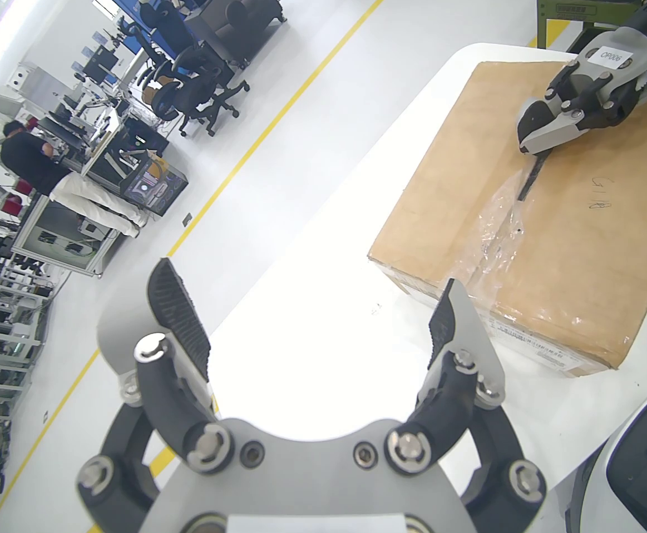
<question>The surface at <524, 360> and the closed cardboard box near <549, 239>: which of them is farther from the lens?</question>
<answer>The surface at <524, 360>.</answer>
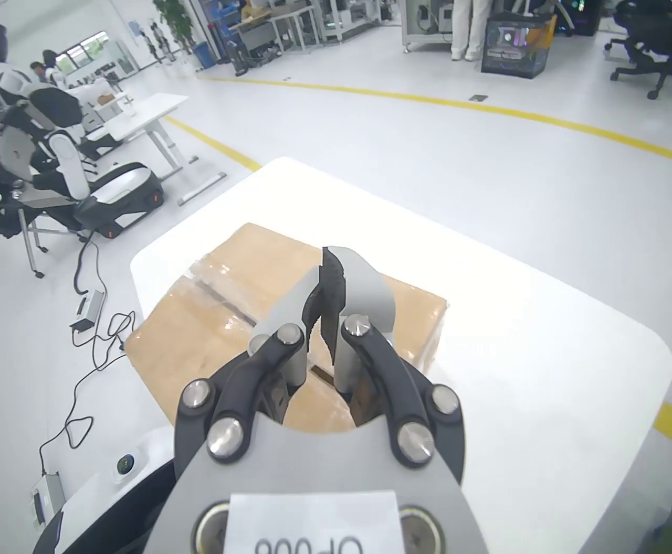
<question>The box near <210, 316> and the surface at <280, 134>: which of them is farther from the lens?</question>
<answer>The surface at <280, 134>.</answer>
